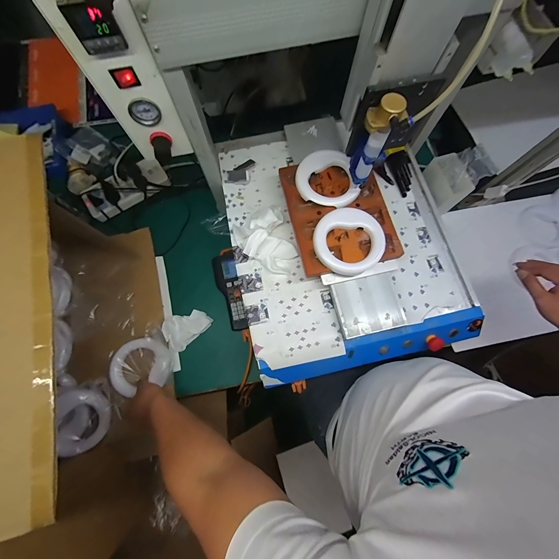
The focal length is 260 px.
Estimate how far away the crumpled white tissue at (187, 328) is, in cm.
64.9
